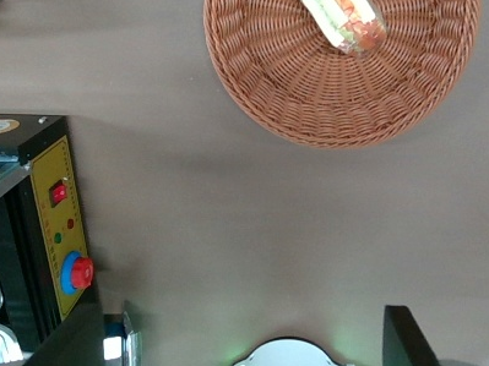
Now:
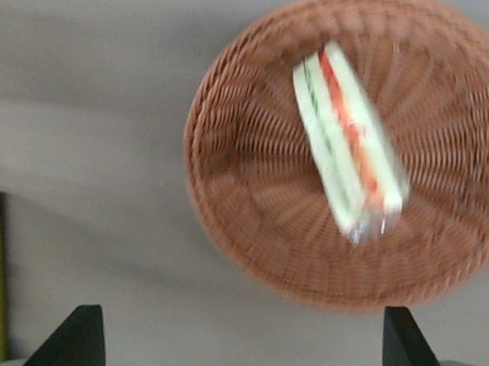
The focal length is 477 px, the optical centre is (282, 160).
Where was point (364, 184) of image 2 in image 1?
[344, 8]
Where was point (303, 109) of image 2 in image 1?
out of view
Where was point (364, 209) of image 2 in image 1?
[348, 28]
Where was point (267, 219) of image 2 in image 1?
[281, 86]
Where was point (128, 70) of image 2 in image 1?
out of view
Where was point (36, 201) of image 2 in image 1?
[93, 117]
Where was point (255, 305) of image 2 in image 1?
[285, 171]
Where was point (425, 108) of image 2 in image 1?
out of view
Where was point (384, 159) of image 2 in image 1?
out of view
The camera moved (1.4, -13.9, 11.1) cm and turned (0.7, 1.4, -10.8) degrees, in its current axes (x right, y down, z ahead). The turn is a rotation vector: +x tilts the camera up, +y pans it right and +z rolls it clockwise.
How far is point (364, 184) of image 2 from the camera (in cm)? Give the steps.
In image 1: (344, 8)
Lens distortion: small
Corrected for the turn = (344, 8) rotated by (-0.7, -1.4, 10.8) degrees = (359, 28)
Disparity in y = 28 - 184 = -156 px
Pixels from centre = 28 - 160 = -132 px
Depth = (focal length * move down - pixels from centre * move ahead) / disparity = (477 * (-13.9) - (-132) * 11.1) / (-156) = (-6630.3 - (-1465.2)) / (-156) = -5165.1 / (-156) = 33.1 cm
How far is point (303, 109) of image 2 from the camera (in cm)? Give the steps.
In image 1: out of view, so can't triangulate
Estimated depth ≈ 38.4 cm
